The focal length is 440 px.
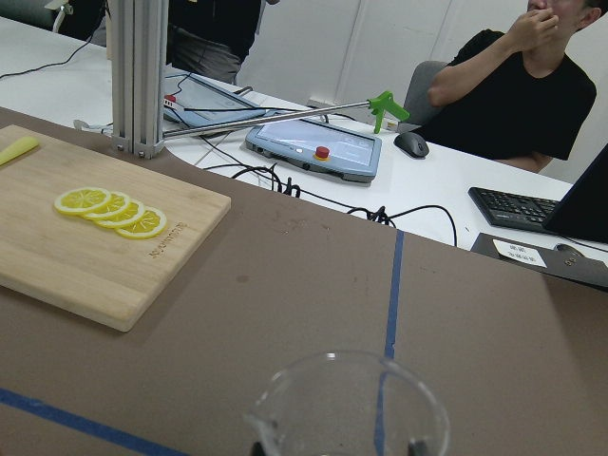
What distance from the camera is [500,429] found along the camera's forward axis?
0.396 m

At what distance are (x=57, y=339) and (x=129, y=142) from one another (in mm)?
329

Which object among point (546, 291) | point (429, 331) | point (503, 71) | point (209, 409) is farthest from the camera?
point (503, 71)

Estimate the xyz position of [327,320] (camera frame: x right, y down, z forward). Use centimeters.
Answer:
(2.3, 9.8, 45.9)

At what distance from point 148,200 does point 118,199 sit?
3.7 centimetres

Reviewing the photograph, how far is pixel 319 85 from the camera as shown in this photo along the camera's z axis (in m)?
2.442

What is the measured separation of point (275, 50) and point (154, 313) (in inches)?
87.99

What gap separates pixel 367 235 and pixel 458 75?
3.385 feet

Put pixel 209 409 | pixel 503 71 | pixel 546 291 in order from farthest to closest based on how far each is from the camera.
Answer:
pixel 503 71 > pixel 546 291 > pixel 209 409

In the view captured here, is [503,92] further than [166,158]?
Yes

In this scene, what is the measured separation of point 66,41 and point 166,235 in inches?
44.09

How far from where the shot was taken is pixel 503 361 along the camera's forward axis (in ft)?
1.531

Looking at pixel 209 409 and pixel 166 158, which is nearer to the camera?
pixel 209 409

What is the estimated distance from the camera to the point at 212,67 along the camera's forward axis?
1497mm

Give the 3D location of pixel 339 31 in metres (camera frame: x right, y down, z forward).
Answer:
(0.179, -1.010, 2.277)

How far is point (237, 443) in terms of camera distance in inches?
13.17

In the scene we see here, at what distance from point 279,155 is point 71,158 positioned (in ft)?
1.465

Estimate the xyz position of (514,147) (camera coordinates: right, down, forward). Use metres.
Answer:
(0.686, -0.259, 1.440)

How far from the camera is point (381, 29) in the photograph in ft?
7.321

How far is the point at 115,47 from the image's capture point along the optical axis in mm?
556

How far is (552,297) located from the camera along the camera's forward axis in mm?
579

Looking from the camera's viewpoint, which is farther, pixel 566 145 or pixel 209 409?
pixel 566 145

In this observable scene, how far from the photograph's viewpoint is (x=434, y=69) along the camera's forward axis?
1594 mm
